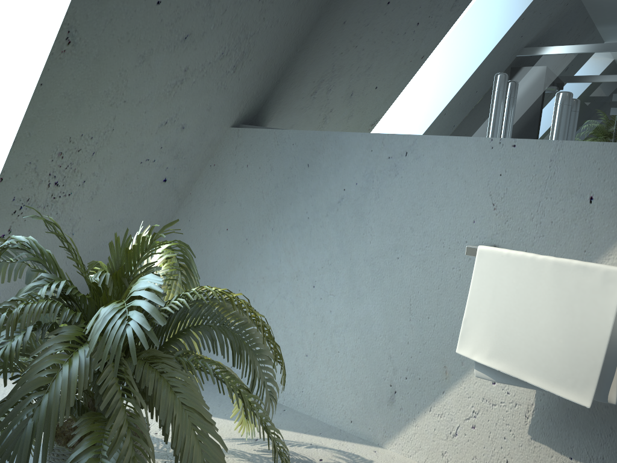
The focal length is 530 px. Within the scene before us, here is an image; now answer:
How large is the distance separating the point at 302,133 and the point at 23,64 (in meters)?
1.07

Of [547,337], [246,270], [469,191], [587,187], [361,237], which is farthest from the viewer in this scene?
[246,270]

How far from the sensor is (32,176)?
2.07m

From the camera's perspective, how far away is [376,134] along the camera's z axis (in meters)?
2.10

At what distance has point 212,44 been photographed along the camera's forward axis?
2126mm

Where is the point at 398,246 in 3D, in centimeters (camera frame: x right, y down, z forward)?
(35, 6, 205)

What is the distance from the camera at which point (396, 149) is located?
2047 millimetres

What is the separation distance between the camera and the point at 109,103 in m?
2.04

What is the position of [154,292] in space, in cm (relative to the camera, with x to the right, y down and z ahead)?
(-37, 15, 130)

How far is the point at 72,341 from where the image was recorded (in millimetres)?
1406

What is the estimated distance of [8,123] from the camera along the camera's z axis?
75.5 inches

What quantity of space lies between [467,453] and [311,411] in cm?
69

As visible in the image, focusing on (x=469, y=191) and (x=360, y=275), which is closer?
(x=469, y=191)

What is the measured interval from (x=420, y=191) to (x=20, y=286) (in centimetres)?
187

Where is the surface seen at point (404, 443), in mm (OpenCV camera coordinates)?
(370, 816, 2058)

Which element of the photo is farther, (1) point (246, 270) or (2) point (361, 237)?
(1) point (246, 270)

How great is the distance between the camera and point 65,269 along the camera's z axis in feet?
8.52

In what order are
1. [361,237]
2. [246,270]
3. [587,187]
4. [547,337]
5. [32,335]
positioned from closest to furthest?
[32,335]
[547,337]
[587,187]
[361,237]
[246,270]

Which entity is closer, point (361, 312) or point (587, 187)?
point (587, 187)

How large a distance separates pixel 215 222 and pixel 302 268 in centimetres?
57

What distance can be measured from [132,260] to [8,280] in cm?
50

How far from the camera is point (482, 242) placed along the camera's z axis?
73.3 inches

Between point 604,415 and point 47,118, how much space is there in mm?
2107
